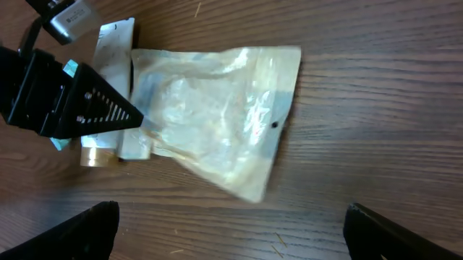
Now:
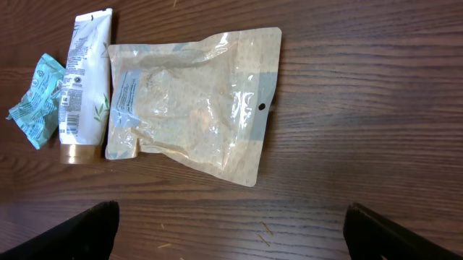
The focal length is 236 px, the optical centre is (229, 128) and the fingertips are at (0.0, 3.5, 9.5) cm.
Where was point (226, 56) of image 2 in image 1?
[244, 71]
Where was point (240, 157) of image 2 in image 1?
[249, 171]
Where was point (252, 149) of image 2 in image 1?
[261, 165]
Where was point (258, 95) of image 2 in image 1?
[272, 113]
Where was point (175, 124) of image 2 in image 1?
[188, 132]
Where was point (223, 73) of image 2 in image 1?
[240, 88]
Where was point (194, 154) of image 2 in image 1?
[204, 163]
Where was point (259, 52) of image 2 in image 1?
[277, 71]
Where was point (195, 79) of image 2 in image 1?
[212, 90]
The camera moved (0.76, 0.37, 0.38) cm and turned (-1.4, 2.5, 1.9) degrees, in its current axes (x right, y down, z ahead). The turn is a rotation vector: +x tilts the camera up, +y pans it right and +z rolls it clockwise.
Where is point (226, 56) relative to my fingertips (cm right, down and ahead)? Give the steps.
Same point in image 1: (244, 71)
Lens distortion: small
Corrected for the turn = (244, 71) rotated by (1.4, -2.5, -1.9) degrees = (232, 65)
Shift in y = 65 − 56 = 9 px, too small to triangulate
Depth ≈ 26.9 cm
Right of the camera = (x − centre x) × depth ÷ focal length = (226 − 229) × 26.9 ÷ 236 = -0.3 cm
Down from the camera = (y − centre y) × depth ÷ focal length = (56 − 128) × 26.9 ÷ 236 = -8.2 cm
Offset = (right, down, depth) − fingertips = (-0.3, -8.2, 26.9) − (0.0, 3.5, 9.5) = (-0.3, -11.7, 17.4) cm
Is that point where the fingertips would close? no
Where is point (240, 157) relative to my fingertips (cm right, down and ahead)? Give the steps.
Same point in image 1: (249, 171)
Lens distortion: small
Corrected for the turn = (249, 171) rotated by (1.4, -2.5, -1.9) degrees = (240, 164)
Shift in y = 164 − 157 = 7 px, too small to triangulate
Depth ≈ 24.0 cm
Right of the camera = (x − centre x) × depth ÷ focal length = (240 − 229) × 24.0 ÷ 236 = 1.1 cm
Down from the camera = (y − centre y) × depth ÷ focal length = (157 − 128) × 24.0 ÷ 236 = 2.9 cm
Offset = (right, down, depth) − fingertips = (1.1, 2.9, 24.0) − (0.0, 3.5, 9.5) = (1.1, -0.6, 14.5) cm
Is that point where the fingertips would close? no
